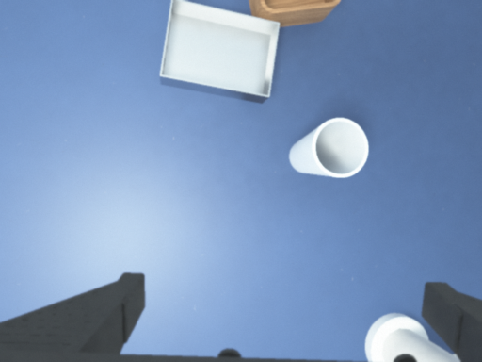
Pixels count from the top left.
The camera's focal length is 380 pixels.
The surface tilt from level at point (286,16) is 89 degrees.
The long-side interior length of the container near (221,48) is 14 cm.
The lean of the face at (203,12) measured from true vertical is 0 degrees.
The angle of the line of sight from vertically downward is 11 degrees.
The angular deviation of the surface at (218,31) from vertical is 90 degrees.
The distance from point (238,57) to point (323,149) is 17 cm.
